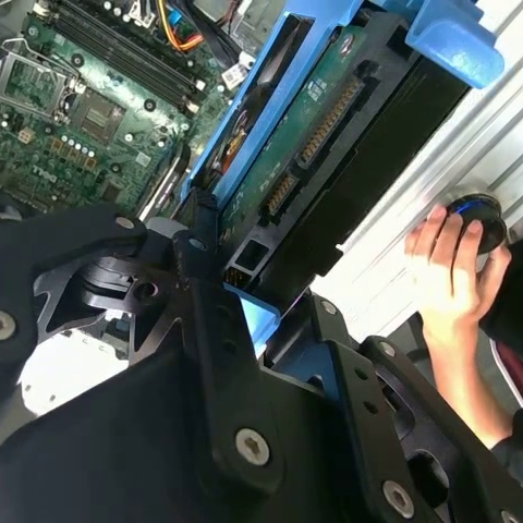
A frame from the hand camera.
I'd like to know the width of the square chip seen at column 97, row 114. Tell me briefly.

I'd say 4.1 cm.

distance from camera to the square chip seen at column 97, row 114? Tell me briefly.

I'd say 41.5 cm.

